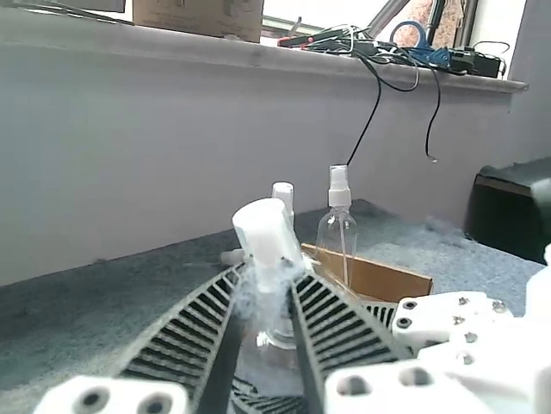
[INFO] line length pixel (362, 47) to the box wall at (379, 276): 44.4 centimetres
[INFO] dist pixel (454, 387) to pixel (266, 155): 57.4 centimetres
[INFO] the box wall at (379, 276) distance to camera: 42.9 centimetres
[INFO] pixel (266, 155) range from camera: 63.3 centimetres
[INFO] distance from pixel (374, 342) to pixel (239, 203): 54.3 centimetres
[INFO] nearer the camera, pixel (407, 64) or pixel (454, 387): pixel (454, 387)
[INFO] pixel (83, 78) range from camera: 42.0 centimetres
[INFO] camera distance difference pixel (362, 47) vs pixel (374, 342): 60.1 centimetres
